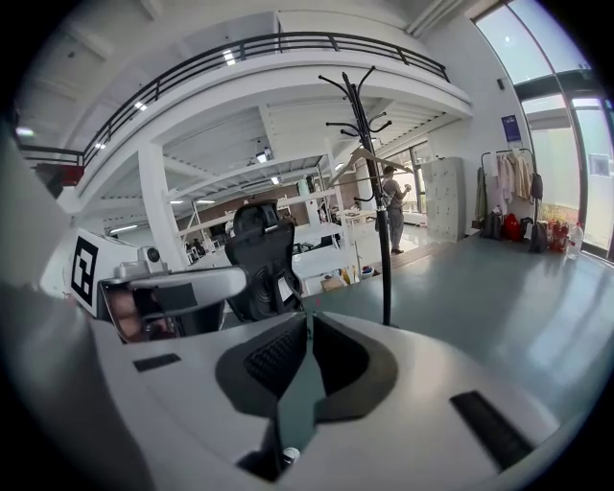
Determine whether the spot at pixel 325,279 is positioned farther from the camera than the spot at pixel 360,314. Write 1 for yes and 0 for no.
1
Tell me which of the rack at 375,192 and the spot at pixel 215,145 sits nearer to the lens.
In the comparison between the rack at 375,192 and the spot at pixel 215,145, the closer to the camera is the rack at 375,192.
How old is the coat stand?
Can't tell from the photo.
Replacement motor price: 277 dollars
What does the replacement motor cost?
The replacement motor costs 277 dollars.
Find the depth of the spot at pixel 265,127. A rough figure will do.
The distance between the lens and the spot at pixel 265,127 is 1.9m.
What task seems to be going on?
No clear task is under way; the gripper is empty and facing a large workshop-like room.
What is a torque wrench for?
It tightens bolts or nuts to a set torque.
I'm trying to figure out if the spot at pixel 305,259 or the spot at pixel 393,146 is closer to the camera. Which?
Comparing the spot at pixel 305,259 and the spot at pixel 393,146, the smaller distance from the camera belongs to the spot at pixel 305,259.
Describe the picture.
A fisheye view over a gripper shows a bright, high-ceilinged room with a black coat stand, a black office chair, white shelving, a railed upper level, clothes hanging by tall windows and someone standing in the background.
